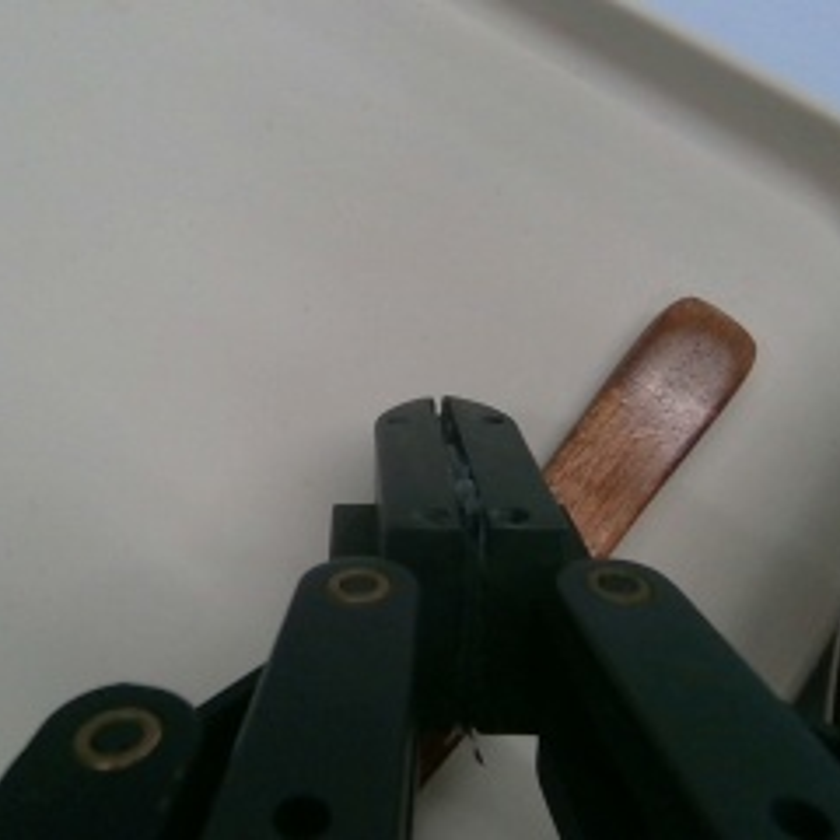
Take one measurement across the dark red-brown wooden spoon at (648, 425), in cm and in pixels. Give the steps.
Physical size ~ 1.6 cm
Edge pixels: (599, 387), (684, 453)
Size in the image = sqrt((684 - 599)**2 + (453 - 387)**2) = 108 px
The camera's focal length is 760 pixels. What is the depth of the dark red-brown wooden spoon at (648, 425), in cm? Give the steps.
Distance from the camera = focal length * physical size / size in the image = 760 * 1.6 / 108 = 11.3 cm
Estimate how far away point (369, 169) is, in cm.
13.6
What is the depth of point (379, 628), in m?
0.06
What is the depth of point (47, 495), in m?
0.12
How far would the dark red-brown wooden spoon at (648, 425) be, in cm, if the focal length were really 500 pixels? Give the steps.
Distance from the camera = focal length * physical size / size in the image = 500 * 1.6 / 108 = 7.4 cm
